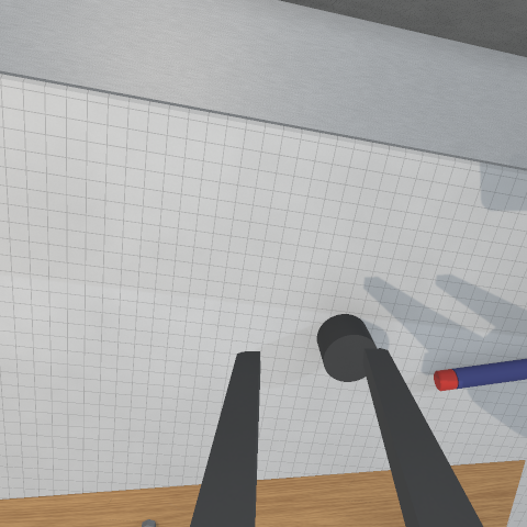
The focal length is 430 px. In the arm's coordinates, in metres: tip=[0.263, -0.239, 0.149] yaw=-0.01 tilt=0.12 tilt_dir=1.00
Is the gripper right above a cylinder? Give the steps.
Cylinder: at (344, 347)
Spot straight below the gripper: (279, 229)
Error right in the picture ≈ 0.036 m
Error up in the picture ≈ -0.067 m
Picture right, in the arm's axes = (cos(yaw), sin(yaw)) = (cos(-0.01), sin(-0.01)) = (1.000, -0.010)
Picture up, in the arm's axes = (-sin(yaw), cos(yaw)) = (0.010, 1.000)
Move = error right × picture right + error up × picture up = 0.036 × (1.000, -0.010) + (-0.067) × (0.010, 1.000) = (0.035, -0.067) m
Goal = tip + move = (0.263, -0.239) + (0.035, -0.067) = (0.298, -0.306) m
Distance to move = √(0.035² + (-0.067)²) = 0.076 m
Lined up (within 0.02 m)? 0.076 ≥ 0.02, so no
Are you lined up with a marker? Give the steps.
Marker: at (511, 370)
Spot straight below the gripper: (279, 229)
Error right in the picture ≈ 0.155 m
Error up in the picture ≈ -0.101 m
Picture right, in the arm's axes = (cos(yaw), sin(yaw)) = (cos(-0.01), sin(-0.01)) = (1.000, -0.010)
Picture up, in the arm's axes = (-sin(yaw), cos(yaw)) = (0.010, 1.000)
Move = error right × picture right + error up × picture up = 0.155 × (1.000, -0.010) + (-0.101) × (0.010, 1.000) = (0.154, -0.103) m
Goal = tip + move = (0.263, -0.239) + (0.154, -0.103) = (0.417, -0.342) m
Distance to move = √(0.154² + (-0.103)²) = 0.185 m
Lined up (within 0.02 m)? 0.185 ≥ 0.02, so no
